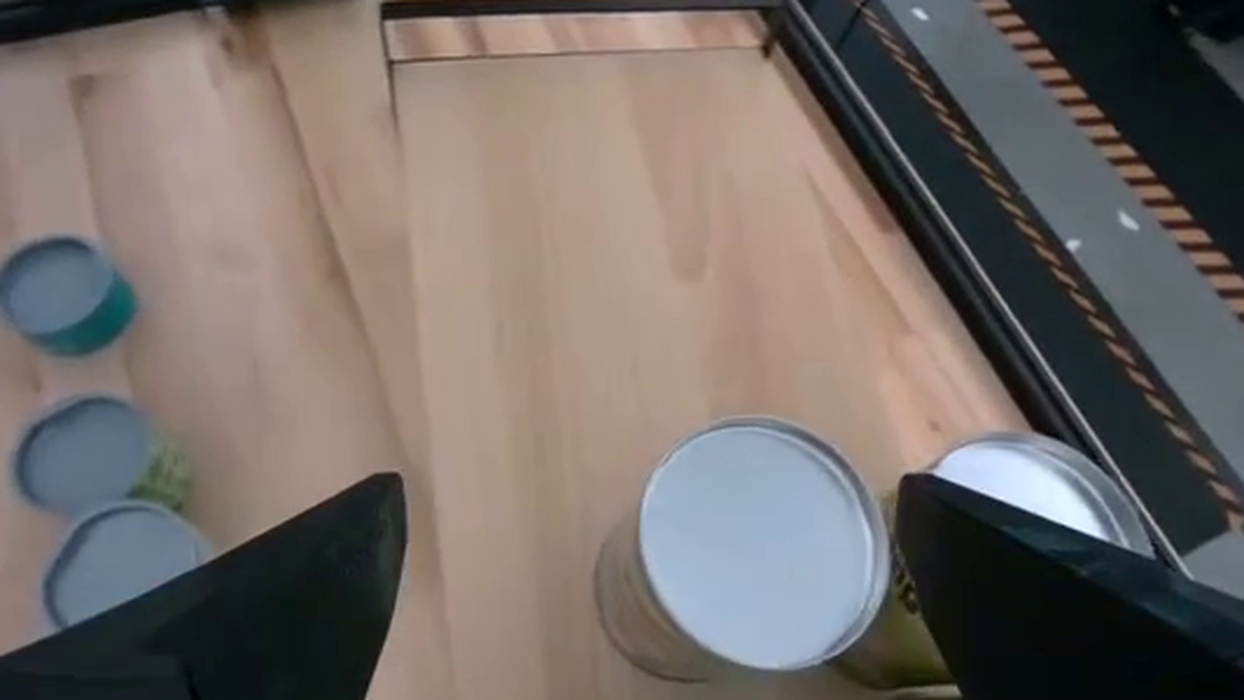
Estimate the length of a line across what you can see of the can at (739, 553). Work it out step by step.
Actual span ≈ 6.6 cm
Endpoints: (724, 422), (753, 667)
Apparent span = √((753 - 724)² + (667 - 422)²) = 247 px
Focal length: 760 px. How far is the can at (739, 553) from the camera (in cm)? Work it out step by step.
Depth = focal length × actual span / apparent span = 760 × 6.6 / 247 = 20.3 cm
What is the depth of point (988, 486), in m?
0.22
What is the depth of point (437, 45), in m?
0.58
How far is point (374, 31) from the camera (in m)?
0.58
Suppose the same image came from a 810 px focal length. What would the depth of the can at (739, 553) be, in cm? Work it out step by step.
Depth = focal length × actual span / apparent span = 810 × 6.6 / 247 = 21.6 cm
